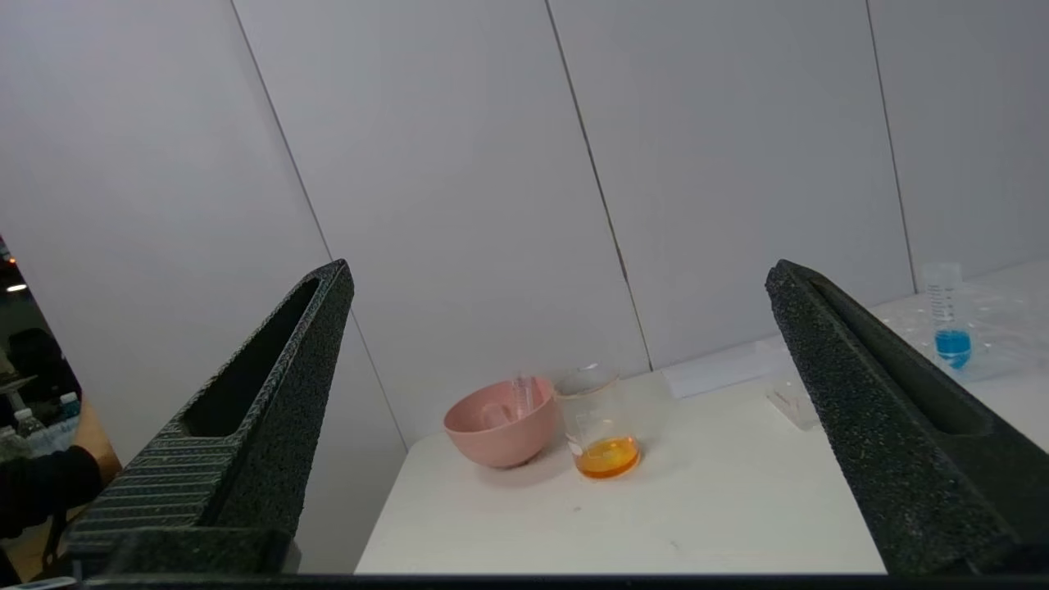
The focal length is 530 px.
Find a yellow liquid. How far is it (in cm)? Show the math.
Position in the image: (610, 456)
Opposite edges: (578, 469), (638, 447)
Apparent size = sqrt((638 - 578)^2 + (469 - 447)^2) = 64 px
Actual size ≈ 6.9 cm
Distance from the camera = focal length * actual size / apparent size = 530 * 6.9 / 64 = 57.1 cm
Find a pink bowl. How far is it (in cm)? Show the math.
Position in the image: (504, 445)
Opposite edges: (450, 438), (557, 411)
Apparent size = sqrt((557 - 450)^2 + (438 - 411)^2) = 110 px
Actual size ≈ 13.2 cm
Distance from the camera = focal length * actual size / apparent size = 530 * 13.2 / 110 = 63.6 cm
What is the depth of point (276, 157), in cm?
73.3
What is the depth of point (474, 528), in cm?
54.9
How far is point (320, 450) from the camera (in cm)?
82.5
